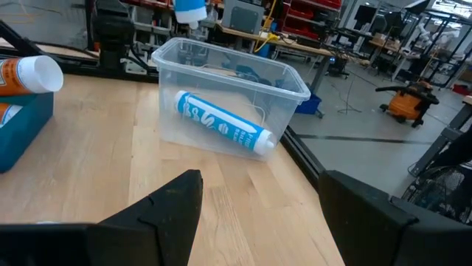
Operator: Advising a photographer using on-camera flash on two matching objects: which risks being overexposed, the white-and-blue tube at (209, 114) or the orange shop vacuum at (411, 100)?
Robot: the white-and-blue tube
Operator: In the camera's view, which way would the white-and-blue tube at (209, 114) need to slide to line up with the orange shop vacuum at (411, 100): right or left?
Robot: right
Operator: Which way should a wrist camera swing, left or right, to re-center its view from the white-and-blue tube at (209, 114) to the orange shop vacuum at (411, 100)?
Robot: right
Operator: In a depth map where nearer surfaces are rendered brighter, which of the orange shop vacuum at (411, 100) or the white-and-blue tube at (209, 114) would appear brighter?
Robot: the white-and-blue tube
